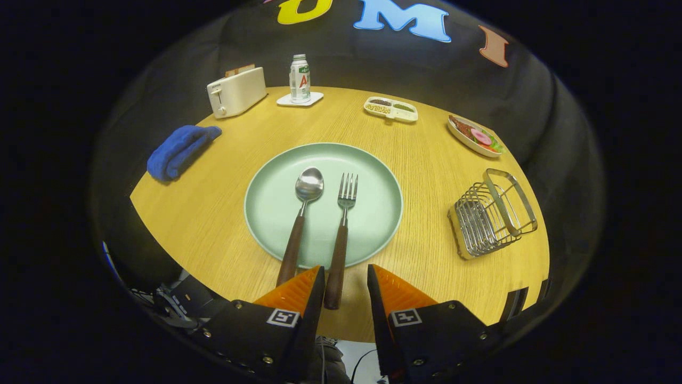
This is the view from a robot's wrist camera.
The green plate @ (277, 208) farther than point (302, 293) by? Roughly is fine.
12cm
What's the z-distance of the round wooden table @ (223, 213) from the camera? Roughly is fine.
21cm
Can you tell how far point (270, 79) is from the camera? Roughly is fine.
60cm
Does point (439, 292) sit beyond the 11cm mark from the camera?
yes
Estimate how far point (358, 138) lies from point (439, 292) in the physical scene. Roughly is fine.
34cm
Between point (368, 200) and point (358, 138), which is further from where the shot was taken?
point (358, 138)
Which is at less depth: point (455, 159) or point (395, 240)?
point (395, 240)
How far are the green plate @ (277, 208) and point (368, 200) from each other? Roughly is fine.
12cm
